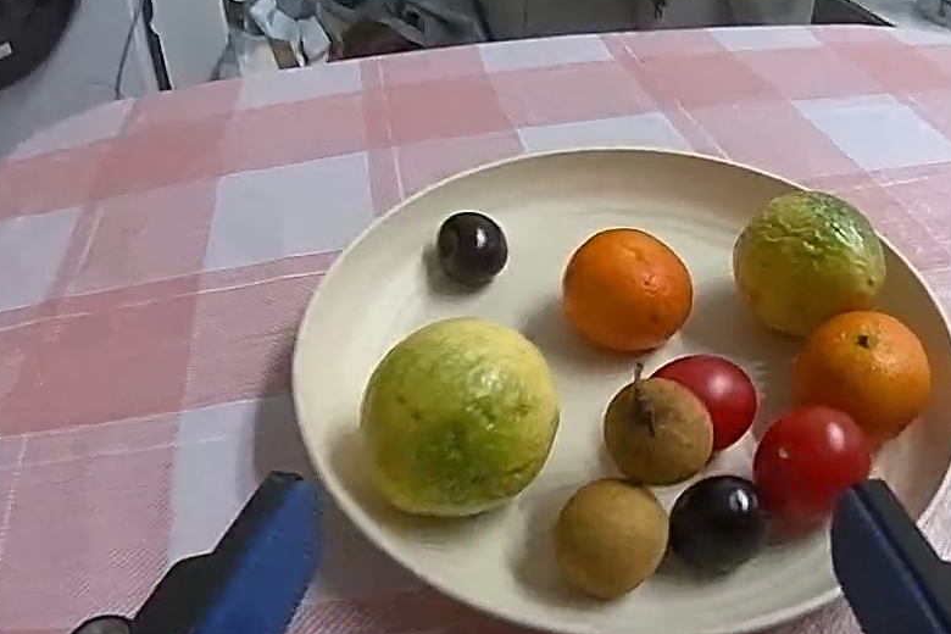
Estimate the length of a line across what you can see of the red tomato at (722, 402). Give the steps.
Real size ≈ 2.6 cm
Opposite edges: (684, 356), (746, 431)
Apparent size = √((746 - 684)² + (431 - 356)²) = 97 px
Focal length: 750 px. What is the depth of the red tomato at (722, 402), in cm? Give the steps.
Depth = focal length × real size / apparent size = 750 × 2.6 / 97 = 20.1 cm
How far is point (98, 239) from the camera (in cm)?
28.5
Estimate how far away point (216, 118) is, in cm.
37.1
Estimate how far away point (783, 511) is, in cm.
17.4
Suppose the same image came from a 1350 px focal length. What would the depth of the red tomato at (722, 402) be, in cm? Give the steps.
Depth = focal length × real size / apparent size = 1350 × 2.6 / 97 = 36.2 cm
